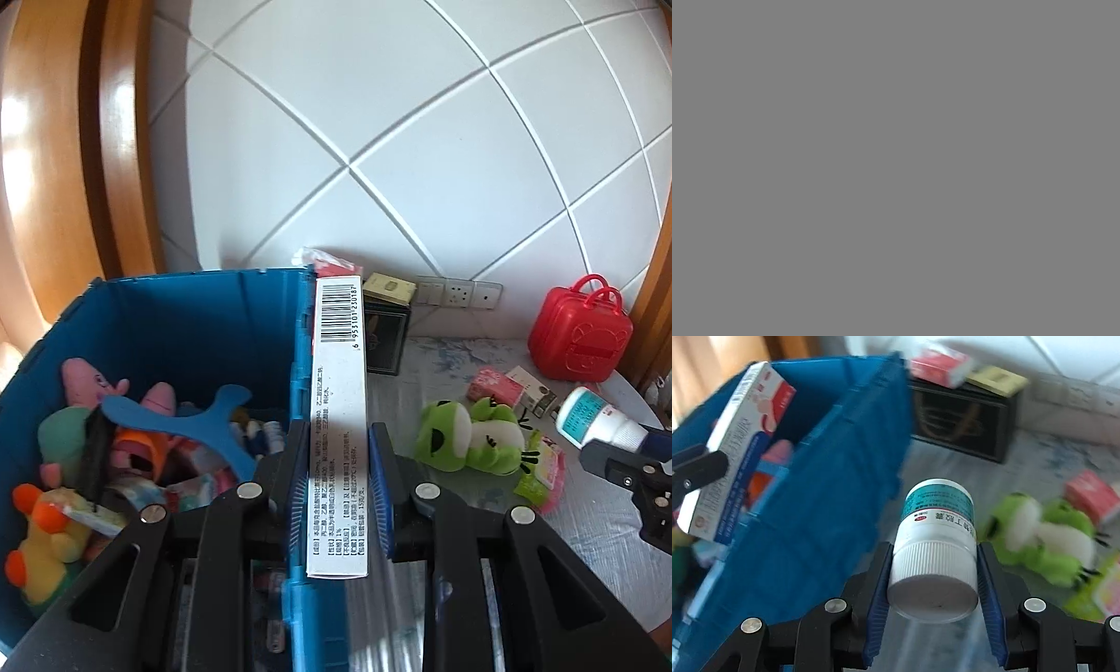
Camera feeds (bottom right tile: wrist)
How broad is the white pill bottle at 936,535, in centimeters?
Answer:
It measures about 3.2 centimeters.
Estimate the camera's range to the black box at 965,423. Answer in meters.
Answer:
Its depth is about 0.652 meters.
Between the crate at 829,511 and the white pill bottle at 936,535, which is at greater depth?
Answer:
It's the crate.
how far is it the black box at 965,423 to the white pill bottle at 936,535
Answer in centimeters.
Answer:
About 57.2 centimeters, straight-line.
